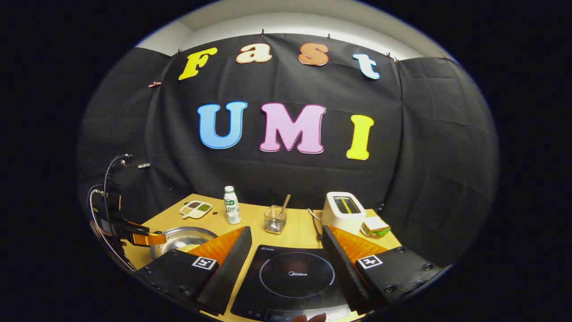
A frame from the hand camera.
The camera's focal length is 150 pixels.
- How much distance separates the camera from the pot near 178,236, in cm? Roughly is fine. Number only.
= 37
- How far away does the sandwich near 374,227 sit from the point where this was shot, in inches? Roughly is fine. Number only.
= 18
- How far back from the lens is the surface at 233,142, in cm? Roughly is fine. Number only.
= 81
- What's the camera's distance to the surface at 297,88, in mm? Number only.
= 755
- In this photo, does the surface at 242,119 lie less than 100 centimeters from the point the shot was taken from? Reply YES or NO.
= YES.
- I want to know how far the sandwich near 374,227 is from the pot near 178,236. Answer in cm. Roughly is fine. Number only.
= 78
